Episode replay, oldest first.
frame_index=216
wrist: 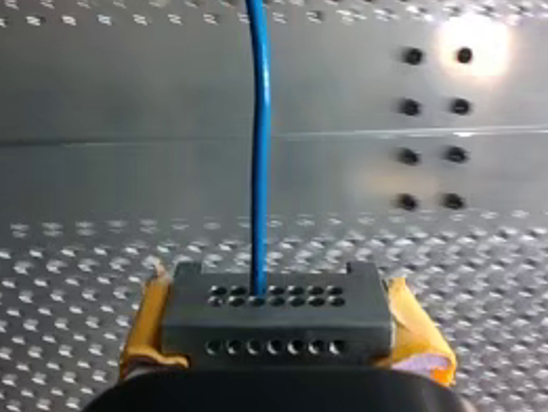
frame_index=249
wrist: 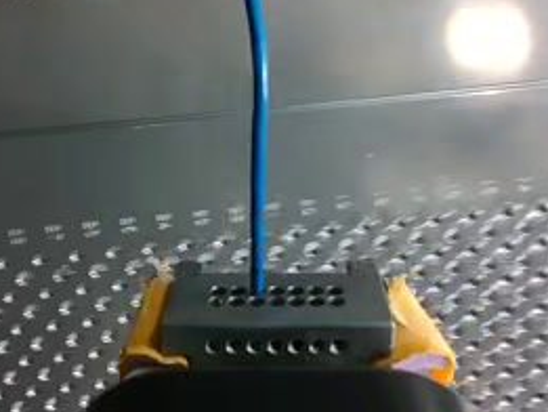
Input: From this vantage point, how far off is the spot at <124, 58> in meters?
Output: approximately 0.320 m
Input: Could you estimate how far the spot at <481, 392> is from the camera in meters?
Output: approximately 0.388 m
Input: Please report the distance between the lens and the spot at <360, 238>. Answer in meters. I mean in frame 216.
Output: approximately 0.413 m
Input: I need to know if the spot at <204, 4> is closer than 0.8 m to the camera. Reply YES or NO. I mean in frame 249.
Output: YES
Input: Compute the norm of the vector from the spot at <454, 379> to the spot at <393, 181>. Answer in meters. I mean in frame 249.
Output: approximately 0.132 m
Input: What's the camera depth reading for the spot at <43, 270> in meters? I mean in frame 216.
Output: approximately 0.404 m
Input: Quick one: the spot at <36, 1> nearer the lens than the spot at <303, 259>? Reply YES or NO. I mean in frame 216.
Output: YES
